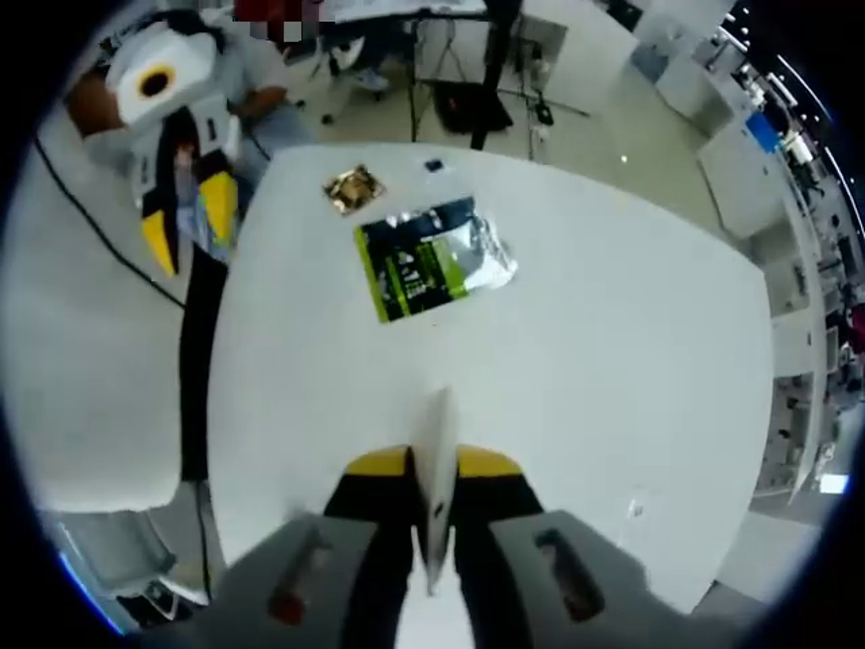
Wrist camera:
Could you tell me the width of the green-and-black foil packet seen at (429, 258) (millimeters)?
152 mm
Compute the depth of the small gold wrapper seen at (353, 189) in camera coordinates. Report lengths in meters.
0.31 m
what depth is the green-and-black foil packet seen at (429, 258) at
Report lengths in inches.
12 in
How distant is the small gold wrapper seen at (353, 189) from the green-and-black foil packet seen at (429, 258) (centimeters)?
13 cm
